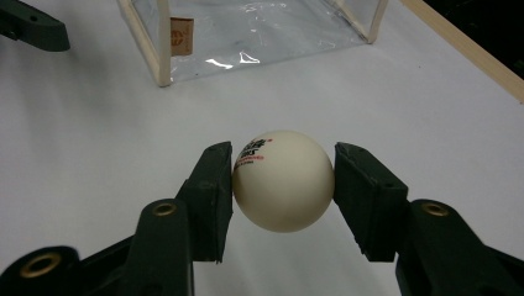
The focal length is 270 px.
- Rebuilding this photo as paper cutout layers, should the white ping-pong ball near <283, 180> be placed behind the small label near <182, 28>?
- No.
- With left and right reversed by mistake, which of the small label near <182, 28> or the white ping-pong ball near <283, 180> would be picked as 'the one on the right'?
- The small label.
- If this photo were converted to a disparity image with closer points shown lighter, which would be darker, the small label near <182, 28> or the white ping-pong ball near <283, 180>?
- The small label.
- If this image had been mistakenly mirrored left-to-right, on which side of the small label near <182, 28> would the white ping-pong ball near <283, 180> appear, right or left?
- Left.
